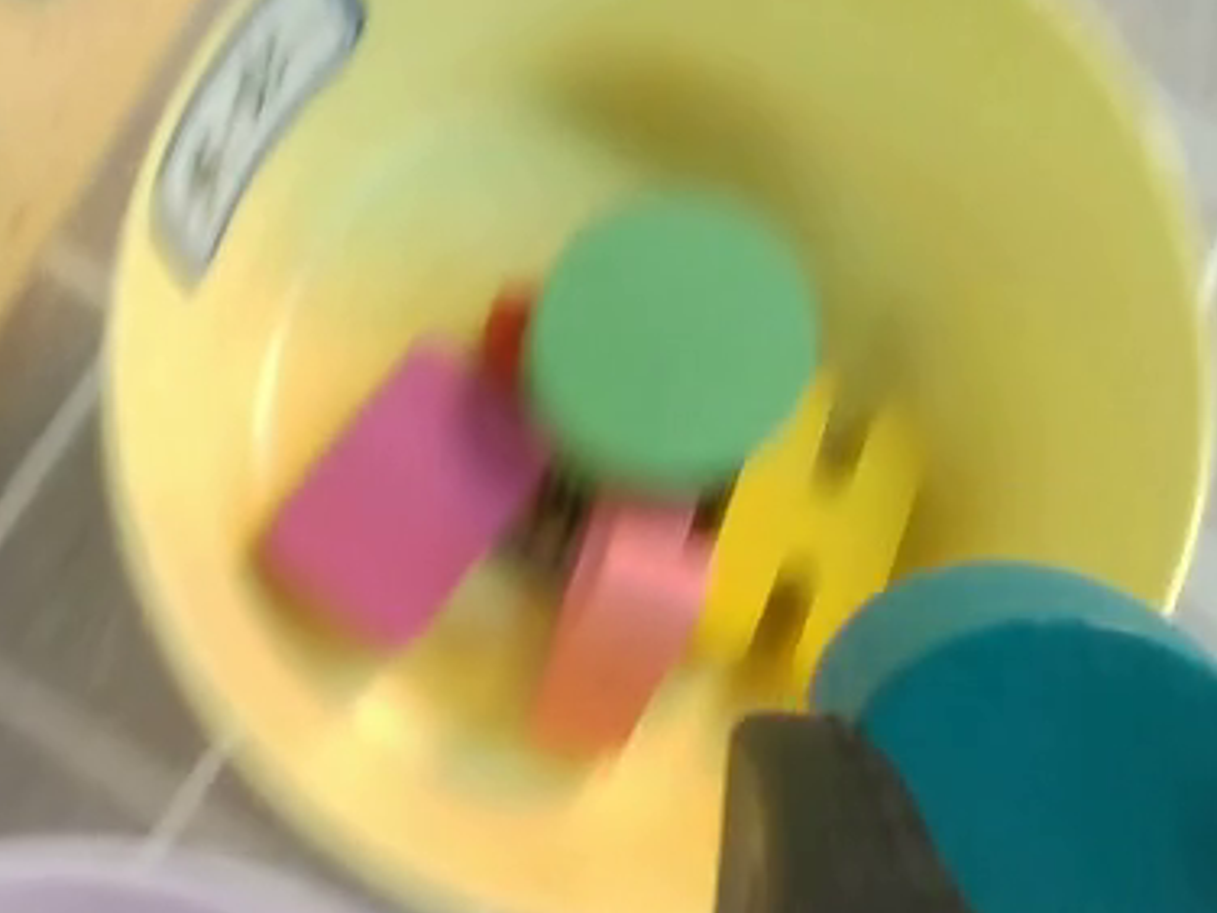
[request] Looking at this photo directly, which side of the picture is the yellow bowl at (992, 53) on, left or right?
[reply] right
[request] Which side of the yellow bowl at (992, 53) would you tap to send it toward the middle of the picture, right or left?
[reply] right
